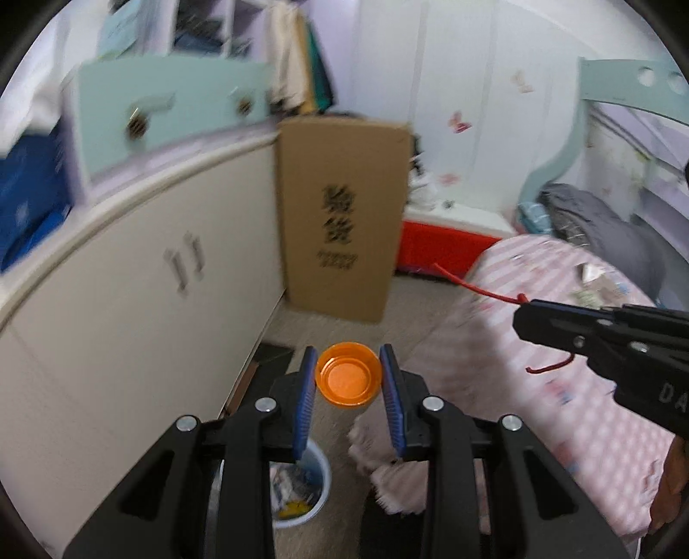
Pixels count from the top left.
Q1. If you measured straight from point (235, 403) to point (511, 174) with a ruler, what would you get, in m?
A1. Somewhere around 1.809 metres.

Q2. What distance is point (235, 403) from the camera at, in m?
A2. That's 0.808 metres.

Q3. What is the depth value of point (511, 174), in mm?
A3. Maybe 1260 millimetres.

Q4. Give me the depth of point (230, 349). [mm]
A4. Depth: 762 millimetres.

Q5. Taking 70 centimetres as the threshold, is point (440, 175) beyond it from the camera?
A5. yes

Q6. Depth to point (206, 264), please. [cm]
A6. 58.4 centimetres.

